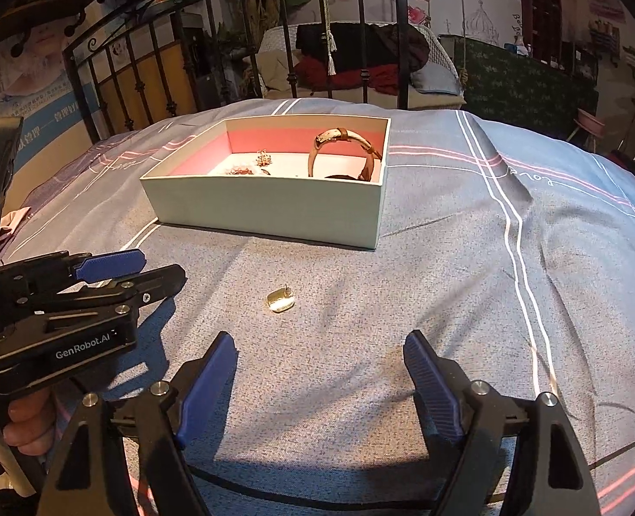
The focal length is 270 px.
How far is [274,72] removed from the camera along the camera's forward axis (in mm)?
1199

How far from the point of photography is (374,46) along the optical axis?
111.0cm

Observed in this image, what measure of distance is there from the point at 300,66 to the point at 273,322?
147.7cm

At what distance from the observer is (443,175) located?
234mm

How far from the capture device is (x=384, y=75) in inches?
42.81

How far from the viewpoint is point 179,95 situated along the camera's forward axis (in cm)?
72.1

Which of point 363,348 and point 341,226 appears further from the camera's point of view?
point 341,226

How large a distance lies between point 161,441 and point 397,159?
29.4 cm

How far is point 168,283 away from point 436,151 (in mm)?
302

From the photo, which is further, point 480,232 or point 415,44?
point 415,44

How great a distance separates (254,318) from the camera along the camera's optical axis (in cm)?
14.0

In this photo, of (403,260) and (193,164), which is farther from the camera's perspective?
(193,164)

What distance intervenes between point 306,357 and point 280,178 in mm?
103

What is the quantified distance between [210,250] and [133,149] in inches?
16.82

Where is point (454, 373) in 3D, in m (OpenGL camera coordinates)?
(0.046, -0.038, -0.074)

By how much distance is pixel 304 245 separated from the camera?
0.18 meters

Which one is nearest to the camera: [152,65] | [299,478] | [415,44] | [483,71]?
[299,478]

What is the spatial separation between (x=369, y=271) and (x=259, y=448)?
11.3cm

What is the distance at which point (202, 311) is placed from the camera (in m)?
0.14

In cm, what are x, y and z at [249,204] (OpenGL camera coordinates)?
(-4.6, 3.7, -17.6)

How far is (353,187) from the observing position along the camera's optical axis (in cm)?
14.7

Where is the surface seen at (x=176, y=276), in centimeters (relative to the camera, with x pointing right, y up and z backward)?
(-8.8, -1.1, -15.0)

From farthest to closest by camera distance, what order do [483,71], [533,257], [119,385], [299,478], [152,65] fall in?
[483,71] > [152,65] > [533,257] > [119,385] > [299,478]
